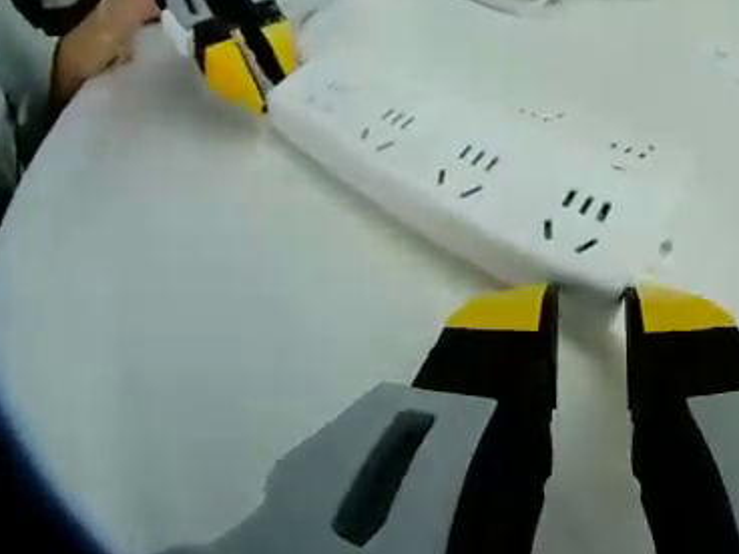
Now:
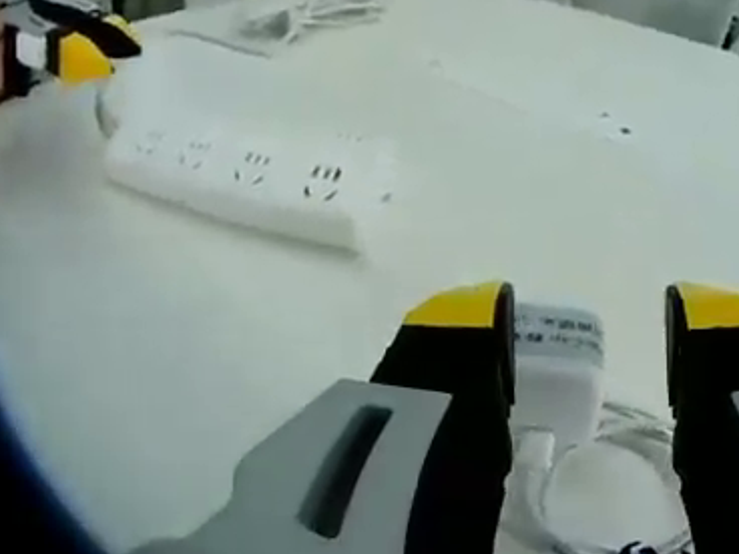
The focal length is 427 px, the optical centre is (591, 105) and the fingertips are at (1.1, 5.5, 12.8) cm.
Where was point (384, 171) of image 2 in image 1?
[668, 208]
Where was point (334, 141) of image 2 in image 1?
[604, 153]
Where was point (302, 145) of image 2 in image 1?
[552, 152]
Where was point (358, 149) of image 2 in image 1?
[639, 173]
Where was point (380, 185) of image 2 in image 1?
[661, 228]
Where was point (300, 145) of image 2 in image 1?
[549, 151]
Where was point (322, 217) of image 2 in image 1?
[566, 275]
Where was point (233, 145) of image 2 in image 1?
[448, 131]
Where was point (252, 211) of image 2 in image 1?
[453, 234]
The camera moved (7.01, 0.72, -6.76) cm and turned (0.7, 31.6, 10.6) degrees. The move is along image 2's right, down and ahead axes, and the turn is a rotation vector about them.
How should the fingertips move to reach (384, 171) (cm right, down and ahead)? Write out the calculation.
Match in image 1: (668, 208)
Lens distortion: too large to triangulate
Depth by eye ≈ 23.3 cm
Right of the camera ≈ -12.5 cm
Down from the camera ≈ 4.0 cm
Offset = (right, down, depth) - fingertips = (-12.5, 4.0, 23.3) - (1.1, 5.5, 12.8) = (-13.6, -1.5, 10.5) cm
Between the fingers? no
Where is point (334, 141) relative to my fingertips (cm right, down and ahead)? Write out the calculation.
Match in image 1: (604, 153)
Lens distortion: too large to triangulate
Depth by eye ≈ 22.2 cm
Right of the camera ≈ -15.5 cm
Down from the camera ≈ 2.2 cm
Offset = (right, down, depth) - fingertips = (-15.5, 2.2, 22.2) - (1.1, 5.5, 12.8) = (-16.6, -3.3, 9.4) cm
Between the fingers? no
